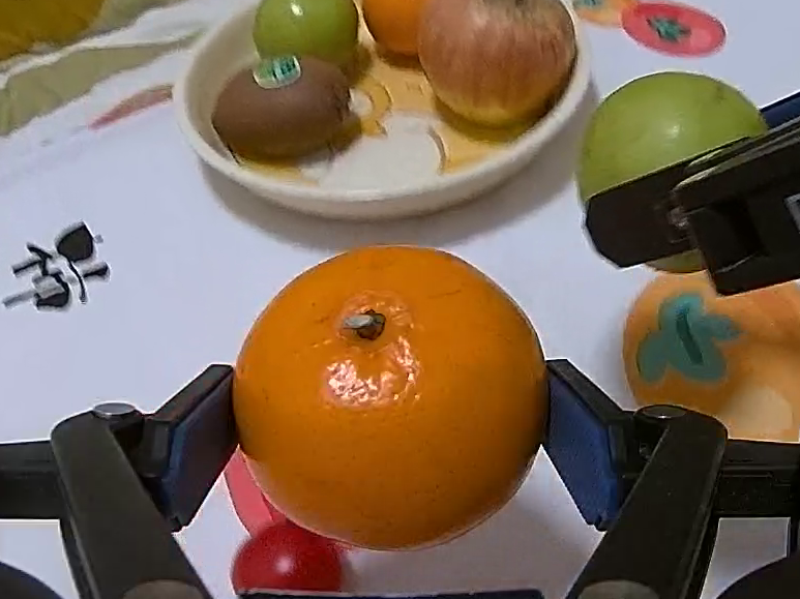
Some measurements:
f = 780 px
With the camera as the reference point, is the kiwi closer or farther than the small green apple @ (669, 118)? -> Farther.
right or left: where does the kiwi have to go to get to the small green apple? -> Right.
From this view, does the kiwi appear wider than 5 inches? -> No.
